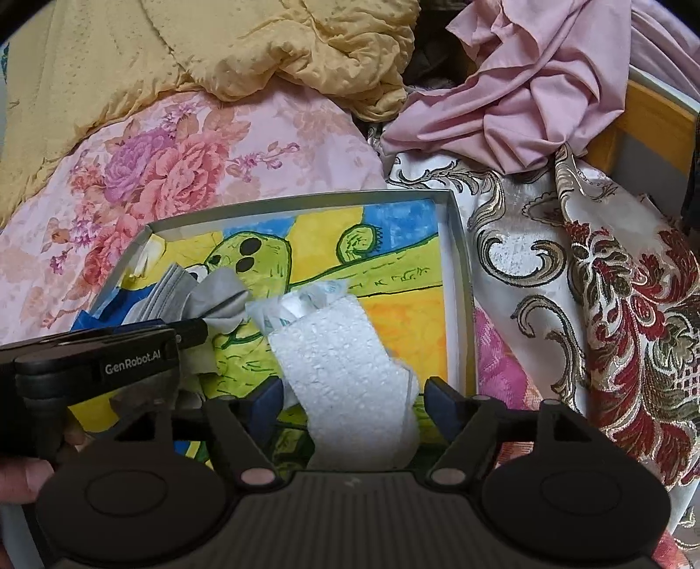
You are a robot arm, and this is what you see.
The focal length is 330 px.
depth at point x=589, y=352 (cm) ... 15
point x=497, y=63 z-depth (cm) ... 23
measured depth of point x=92, y=250 (cm) ... 34
measured depth of point x=628, y=363 (cm) ... 13
point x=139, y=347 z distance from camera (cm) ... 13
closer to viewer point x=315, y=197 vs point x=215, y=424 ... point x=215, y=424
